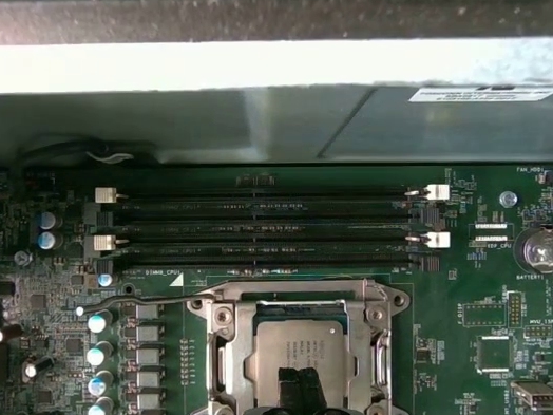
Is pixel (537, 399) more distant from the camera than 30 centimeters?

no

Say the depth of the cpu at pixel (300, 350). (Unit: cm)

It's roughly 18.5 centimeters from the lens.

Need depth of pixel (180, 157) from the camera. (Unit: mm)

Looks like 193 millimeters.

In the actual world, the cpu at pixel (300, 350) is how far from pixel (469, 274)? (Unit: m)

Looks like 0.087 meters.

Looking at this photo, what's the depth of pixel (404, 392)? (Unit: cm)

It's roughly 19.4 centimeters from the lens.

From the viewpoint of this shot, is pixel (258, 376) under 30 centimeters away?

yes

